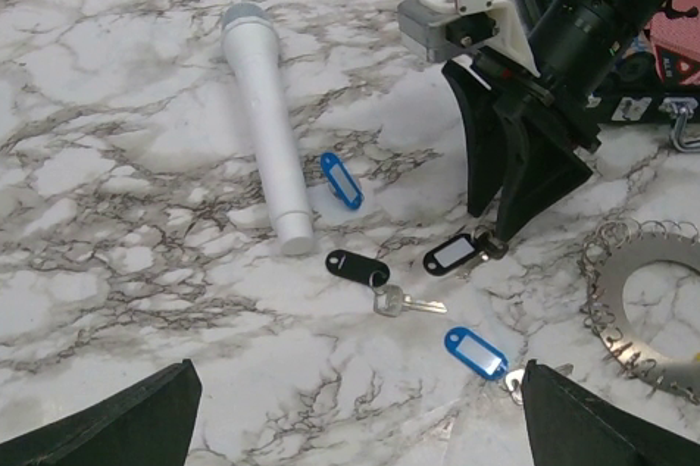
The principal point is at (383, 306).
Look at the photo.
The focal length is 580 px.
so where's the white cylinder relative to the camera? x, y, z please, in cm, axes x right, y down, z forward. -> (-10.7, -21.7, 46.3)
